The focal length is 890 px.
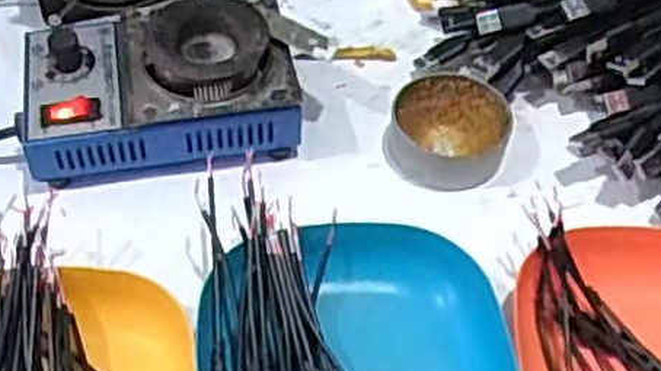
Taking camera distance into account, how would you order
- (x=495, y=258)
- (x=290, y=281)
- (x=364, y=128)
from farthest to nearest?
(x=364, y=128)
(x=495, y=258)
(x=290, y=281)

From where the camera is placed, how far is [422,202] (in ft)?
1.598

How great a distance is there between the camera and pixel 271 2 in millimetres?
515

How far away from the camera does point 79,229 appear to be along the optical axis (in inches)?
18.45

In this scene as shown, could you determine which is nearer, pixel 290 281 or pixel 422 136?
pixel 290 281

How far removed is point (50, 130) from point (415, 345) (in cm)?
21.6

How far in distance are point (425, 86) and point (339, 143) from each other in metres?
0.058

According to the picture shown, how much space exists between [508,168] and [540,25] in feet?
0.275

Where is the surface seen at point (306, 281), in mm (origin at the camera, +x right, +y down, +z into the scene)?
(-12, 47, 439)

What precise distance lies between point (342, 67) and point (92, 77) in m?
0.155

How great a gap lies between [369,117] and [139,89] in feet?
0.451

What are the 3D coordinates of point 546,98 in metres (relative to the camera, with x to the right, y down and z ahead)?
(0.126, -0.052, 0.535)

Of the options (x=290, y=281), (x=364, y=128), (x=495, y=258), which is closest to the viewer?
(x=290, y=281)

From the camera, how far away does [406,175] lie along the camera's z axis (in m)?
0.496

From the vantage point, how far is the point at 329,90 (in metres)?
0.538

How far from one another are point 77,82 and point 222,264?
0.471 feet

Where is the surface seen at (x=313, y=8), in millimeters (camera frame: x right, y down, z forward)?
(-11, -118, 588)

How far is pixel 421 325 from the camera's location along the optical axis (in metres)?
0.429

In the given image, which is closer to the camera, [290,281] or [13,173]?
[290,281]

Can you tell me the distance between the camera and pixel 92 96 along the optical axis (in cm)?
47.2

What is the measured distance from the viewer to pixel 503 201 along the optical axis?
48.8cm

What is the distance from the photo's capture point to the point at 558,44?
0.516 meters

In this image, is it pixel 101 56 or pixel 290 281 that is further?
pixel 101 56
